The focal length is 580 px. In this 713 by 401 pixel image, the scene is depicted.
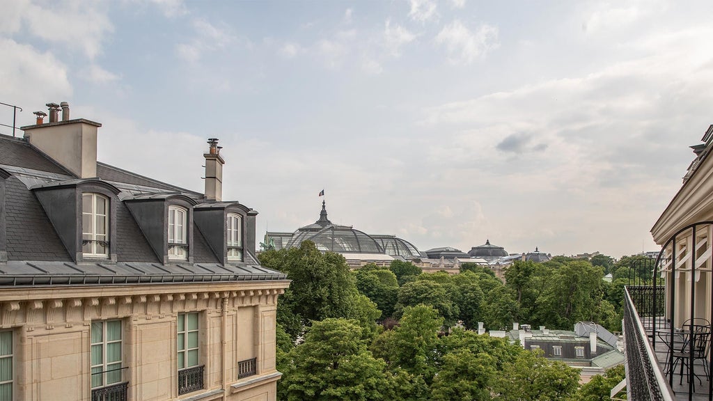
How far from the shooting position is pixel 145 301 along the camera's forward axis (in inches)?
525

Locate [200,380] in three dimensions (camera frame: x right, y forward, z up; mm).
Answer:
(-4102, 15289, -4723)

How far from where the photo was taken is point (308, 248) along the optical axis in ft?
156

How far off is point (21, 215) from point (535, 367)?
2897 centimetres

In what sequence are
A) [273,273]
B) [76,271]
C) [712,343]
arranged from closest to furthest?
[712,343] < [76,271] < [273,273]

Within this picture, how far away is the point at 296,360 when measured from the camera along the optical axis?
31.7 meters

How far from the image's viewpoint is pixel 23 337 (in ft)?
35.6

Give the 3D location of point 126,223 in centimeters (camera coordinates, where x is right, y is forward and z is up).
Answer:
(-584, 1479, -59)

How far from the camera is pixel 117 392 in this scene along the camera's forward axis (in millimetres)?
12852

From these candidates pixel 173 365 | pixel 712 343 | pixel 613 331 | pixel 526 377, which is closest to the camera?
pixel 712 343

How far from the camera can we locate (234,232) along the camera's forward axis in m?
18.0

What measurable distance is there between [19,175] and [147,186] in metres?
4.24

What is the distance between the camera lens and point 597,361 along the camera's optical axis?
49969 mm

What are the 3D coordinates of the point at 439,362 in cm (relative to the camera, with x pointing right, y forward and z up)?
(566, 3994, -1110)

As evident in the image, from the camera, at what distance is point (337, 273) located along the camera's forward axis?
153ft

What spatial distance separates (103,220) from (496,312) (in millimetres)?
62221

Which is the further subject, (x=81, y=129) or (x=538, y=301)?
(x=538, y=301)

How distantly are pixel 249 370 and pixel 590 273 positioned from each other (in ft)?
202

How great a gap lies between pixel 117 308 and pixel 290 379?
751 inches

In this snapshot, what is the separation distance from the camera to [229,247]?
17609mm

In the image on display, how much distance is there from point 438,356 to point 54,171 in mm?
30857

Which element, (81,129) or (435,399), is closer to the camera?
(81,129)

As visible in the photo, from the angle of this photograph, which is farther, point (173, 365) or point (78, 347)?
point (173, 365)
